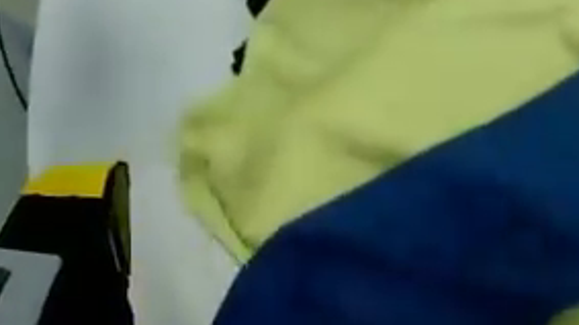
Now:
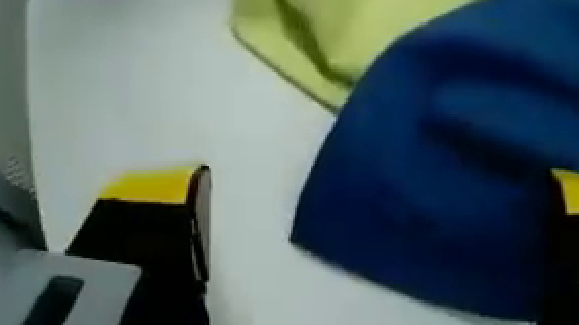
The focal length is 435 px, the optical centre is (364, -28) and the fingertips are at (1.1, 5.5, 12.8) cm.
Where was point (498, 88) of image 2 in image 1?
[367, 279]
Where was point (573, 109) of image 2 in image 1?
[436, 300]
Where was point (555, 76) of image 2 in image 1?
[422, 271]
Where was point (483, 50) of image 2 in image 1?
[356, 246]
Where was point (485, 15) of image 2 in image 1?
[367, 208]
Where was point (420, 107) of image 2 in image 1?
[298, 289]
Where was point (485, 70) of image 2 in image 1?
[357, 264]
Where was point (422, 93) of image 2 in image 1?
[300, 278]
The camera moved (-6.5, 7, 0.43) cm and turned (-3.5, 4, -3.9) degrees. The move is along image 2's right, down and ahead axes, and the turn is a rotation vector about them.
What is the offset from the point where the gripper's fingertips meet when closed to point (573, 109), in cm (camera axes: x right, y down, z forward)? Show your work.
Match in image 1: (436, 300)
Lens distortion: too large to triangulate
Estimated depth: about 13.3 cm
Right of the camera: about 7.2 cm
Down from the camera: about 4.8 cm
From the fingertips = (right, down, depth) - fingertips = (7.2, 4.8, 13.3) - (1.1, 5.5, 12.8) = (6.1, -0.7, 0.5) cm
Between the fingers? no
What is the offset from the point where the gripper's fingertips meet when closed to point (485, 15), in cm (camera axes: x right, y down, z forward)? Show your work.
Match in image 1: (367, 208)
Lens distortion: large, but it mostly cancels out here
Without the rotation = (367, 208) rotated by (3.5, -4, 3.9) degrees = (322, 174)
Parallax in x = 322 - 485 = -163 px
Pixels from centre = 322 - 364 = -42 px
Depth = (focal length * move right - pixels from centre * move ahead) / parallax = (435 * (-6.5) - (-42) * 0.43) / (-163) = (-2827.5 - (-18.06)) / (-163) = -2809.44 / (-163) = 17.2 cm
Right of the camera: about 4.9 cm
Down from the camera: about 1.8 cm
From the fingertips = (right, down, depth) - fingertips = (4.9, 1.8, 17.2) - (1.1, 5.5, 12.8) = (3.8, -3.7, 4.4) cm
Between the fingers? no
